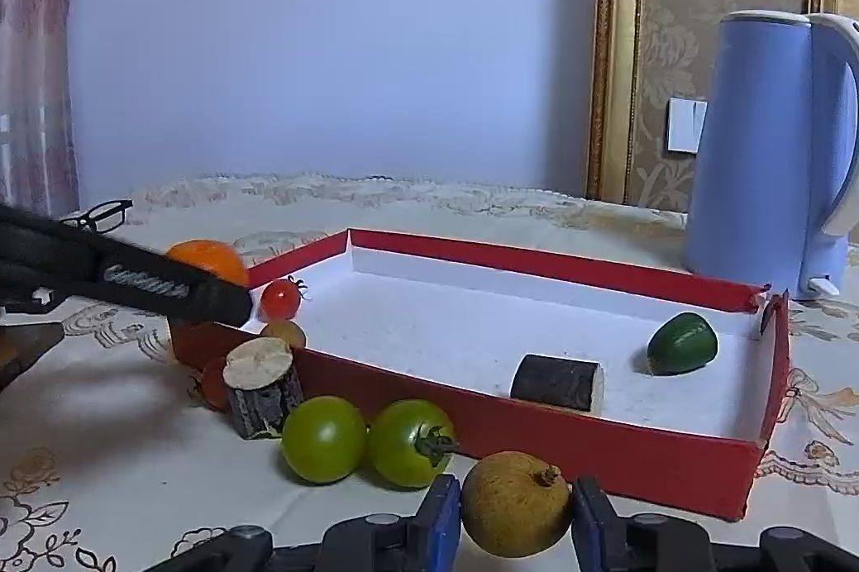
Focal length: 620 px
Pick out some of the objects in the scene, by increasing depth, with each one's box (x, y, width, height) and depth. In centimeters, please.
green tomato: [281, 396, 86, 88], 22.4 cm
green tomato: [368, 399, 90, 90], 22.7 cm
dark cut vegetable piece: [222, 336, 81, 104], 25.2 cm
dark cut vegetable piece: [510, 355, 94, 61], 25.7 cm
dark green vegetable: [647, 312, 71, 63], 32.1 cm
red cherry tomato: [259, 278, 42, 44], 37.3 cm
red and white box: [172, 230, 618, 291], 38.7 cm
black eyeglasses: [62, 199, 71, 35], 58.9 cm

